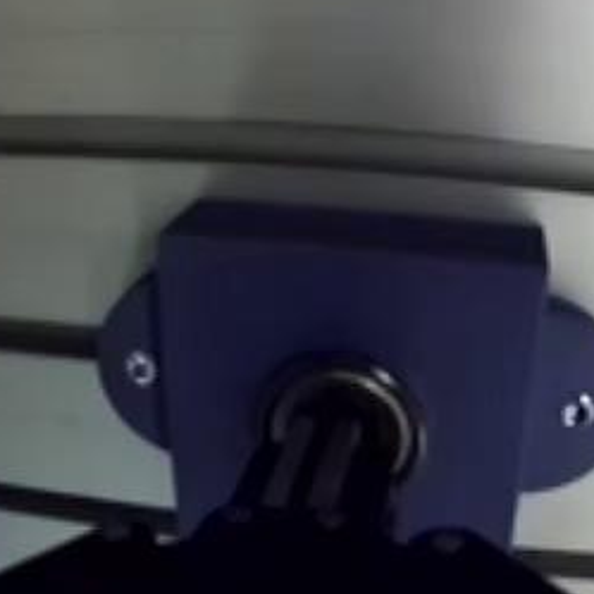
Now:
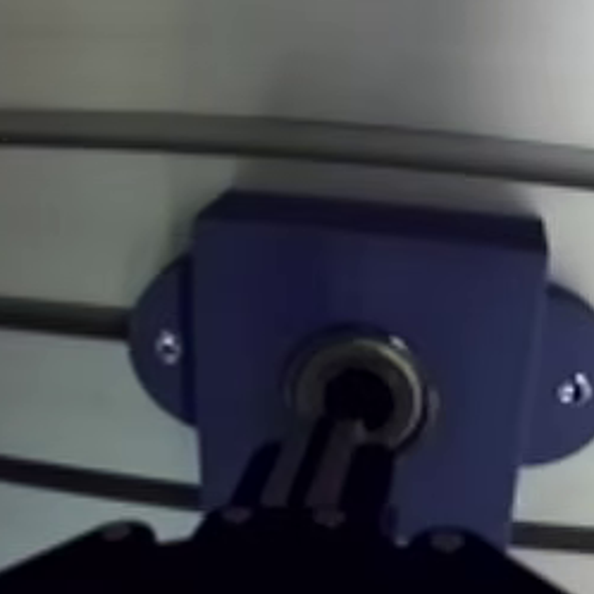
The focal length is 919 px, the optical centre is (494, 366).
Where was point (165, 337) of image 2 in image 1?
[137, 358]
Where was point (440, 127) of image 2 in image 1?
[427, 128]
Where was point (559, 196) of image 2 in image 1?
[558, 202]
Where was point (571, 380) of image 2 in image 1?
[575, 401]
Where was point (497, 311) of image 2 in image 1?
[490, 331]
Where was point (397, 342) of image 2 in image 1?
[380, 374]
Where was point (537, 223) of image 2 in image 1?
[536, 231]
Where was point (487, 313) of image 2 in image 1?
[480, 334]
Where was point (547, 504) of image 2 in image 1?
[549, 531]
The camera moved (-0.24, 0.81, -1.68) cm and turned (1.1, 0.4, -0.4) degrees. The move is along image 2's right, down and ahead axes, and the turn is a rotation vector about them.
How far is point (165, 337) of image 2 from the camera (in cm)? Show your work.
In image 1: (137, 358)
Lens distortion: too large to triangulate
Depth ≈ 21.0 cm
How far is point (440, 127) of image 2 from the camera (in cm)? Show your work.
In image 1: (427, 128)
Lens distortion: too large to triangulate
Depth ≈ 19.7 cm
